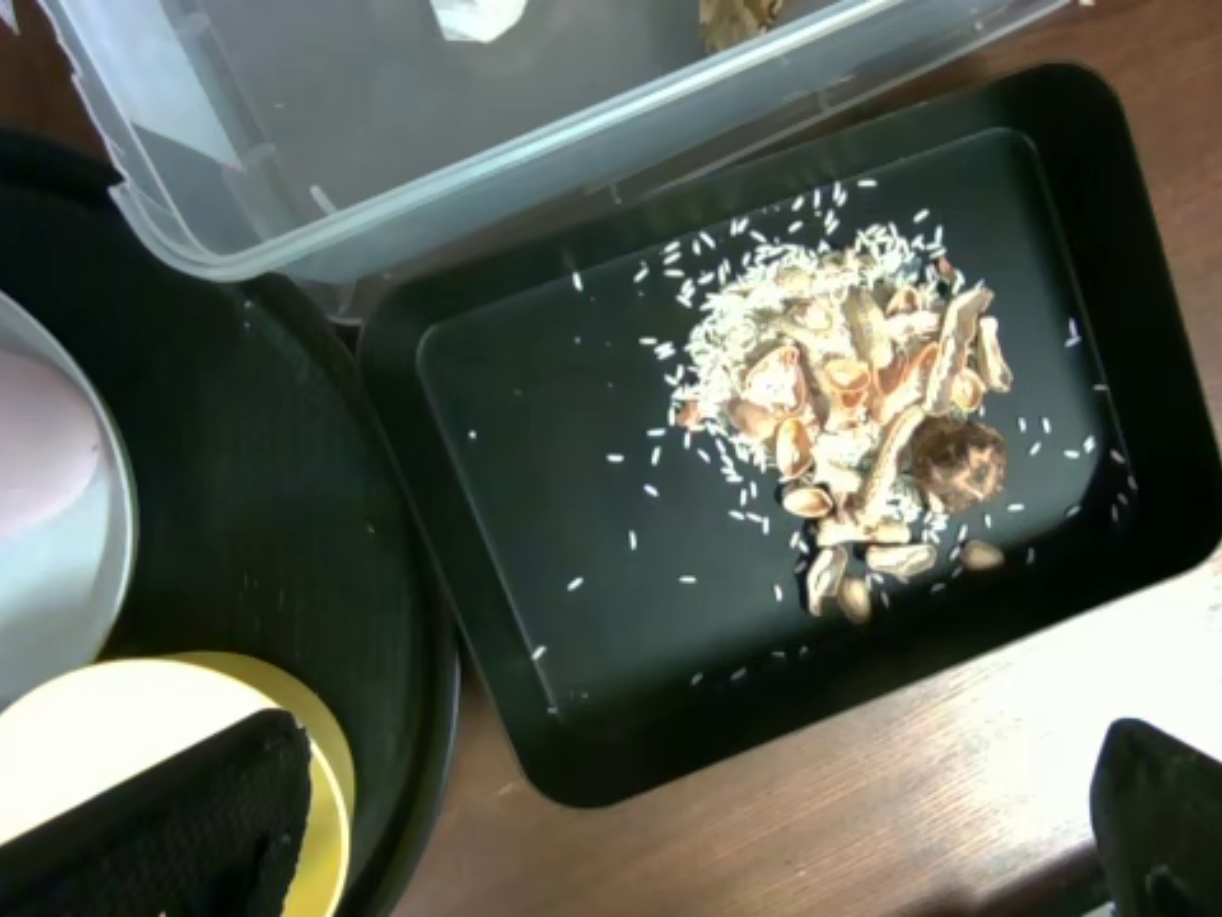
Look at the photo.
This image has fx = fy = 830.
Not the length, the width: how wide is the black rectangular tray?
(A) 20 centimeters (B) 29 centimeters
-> (A)
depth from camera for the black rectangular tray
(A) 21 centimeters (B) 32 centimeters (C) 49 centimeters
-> (B)
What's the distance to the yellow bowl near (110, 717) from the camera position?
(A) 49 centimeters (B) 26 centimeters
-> (B)
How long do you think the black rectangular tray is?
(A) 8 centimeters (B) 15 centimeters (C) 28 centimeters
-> (C)
